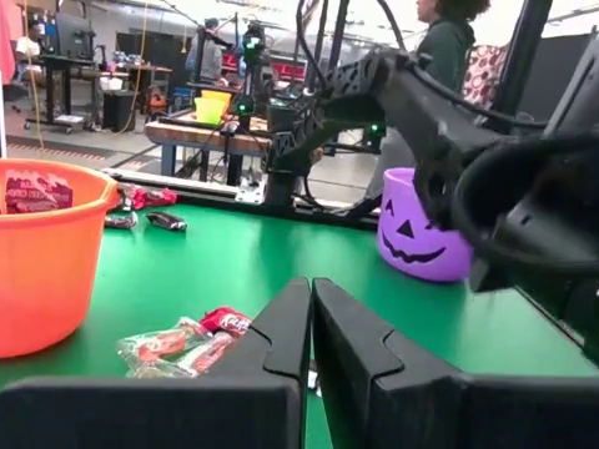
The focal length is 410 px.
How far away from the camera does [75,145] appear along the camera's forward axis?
173.06 inches

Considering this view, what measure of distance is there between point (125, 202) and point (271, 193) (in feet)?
0.851

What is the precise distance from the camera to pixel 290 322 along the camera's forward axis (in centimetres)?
7.7

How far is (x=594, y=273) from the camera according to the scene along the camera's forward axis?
18.0cm

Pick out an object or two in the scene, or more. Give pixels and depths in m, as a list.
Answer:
- red candy (35,191): 0.372 m

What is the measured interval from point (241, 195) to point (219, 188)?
0.062m

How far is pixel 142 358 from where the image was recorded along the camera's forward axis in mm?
331

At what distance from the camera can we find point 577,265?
0.186 m

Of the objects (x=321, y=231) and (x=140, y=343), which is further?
(x=321, y=231)

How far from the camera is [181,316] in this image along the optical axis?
40.5 centimetres

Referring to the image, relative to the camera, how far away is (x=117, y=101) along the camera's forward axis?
508.8cm

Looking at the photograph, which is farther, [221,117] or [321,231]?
[221,117]

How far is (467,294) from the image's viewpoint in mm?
563

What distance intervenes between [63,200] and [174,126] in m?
1.465

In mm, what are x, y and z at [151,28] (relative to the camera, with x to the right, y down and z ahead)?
(-1737, -2303, 4643)

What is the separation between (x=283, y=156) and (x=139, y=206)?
0.863ft

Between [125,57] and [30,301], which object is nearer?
[30,301]

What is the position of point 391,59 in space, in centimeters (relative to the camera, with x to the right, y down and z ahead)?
(8.6, -15.6, 38.7)
